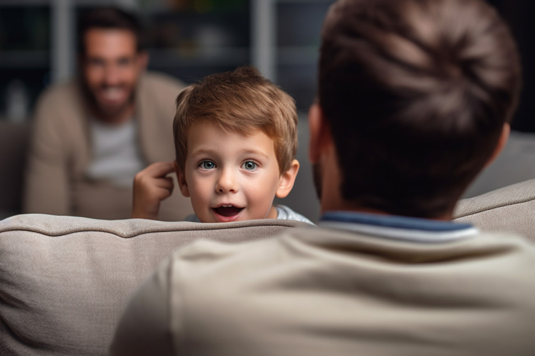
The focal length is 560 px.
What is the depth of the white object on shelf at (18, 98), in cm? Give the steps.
Edge pixels: (17, 79), (17, 122)
Actual size ≈ 33.8 cm
Apparent size = 122 - 79 = 43 px
Distance from the camera = focal length · actual size / apparent size = 560 · 33.8 / 43 = 440.2 cm
